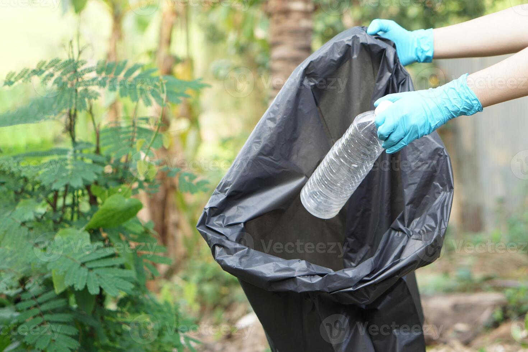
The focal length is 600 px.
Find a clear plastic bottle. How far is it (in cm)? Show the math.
Pixel: (343, 166)
Edges: (312, 213), (388, 101)
Size in the image = sqrt((388 - 312)^2 + (213 - 101)^2) = 135 px
Real size: about 20.5 cm
Distance from the camera = focal length * real size / size in the image = 600 * 20.5 / 135 = 91.1 cm
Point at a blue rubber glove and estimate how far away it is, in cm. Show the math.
Pixel: (423, 112)
Edges: (378, 131), (472, 91)
Size in the image = sqrt((472 - 378)^2 + (131 - 91)^2) = 102 px
Real size: about 14.6 cm
Distance from the camera = focal length * real size / size in the image = 600 * 14.6 / 102 = 85.9 cm
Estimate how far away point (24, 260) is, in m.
1.018
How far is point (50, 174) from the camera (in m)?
1.054
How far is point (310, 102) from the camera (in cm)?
95.7
